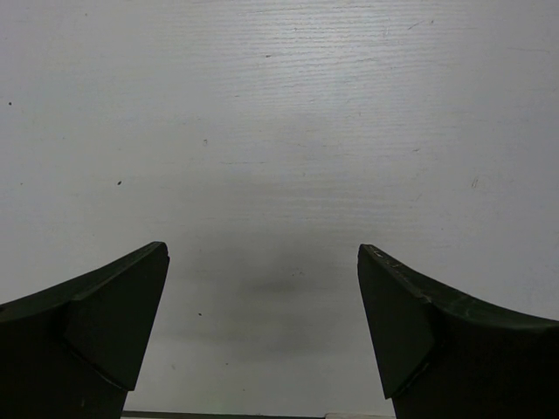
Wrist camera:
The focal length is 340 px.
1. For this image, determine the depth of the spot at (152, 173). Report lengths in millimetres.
261 millimetres
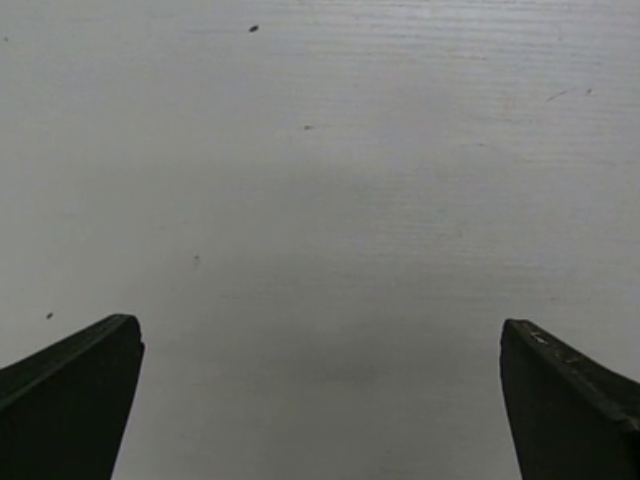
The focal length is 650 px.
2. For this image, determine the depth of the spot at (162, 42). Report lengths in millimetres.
267 millimetres
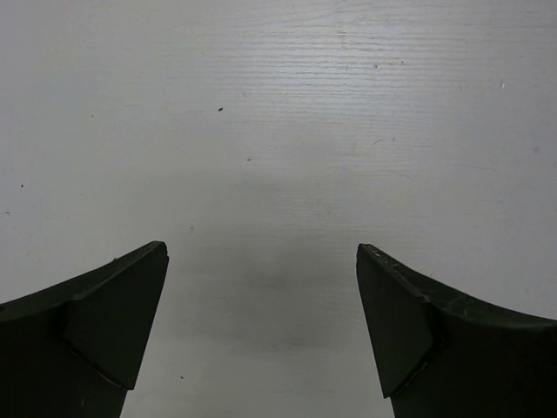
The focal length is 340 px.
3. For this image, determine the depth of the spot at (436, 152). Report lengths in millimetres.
255 millimetres
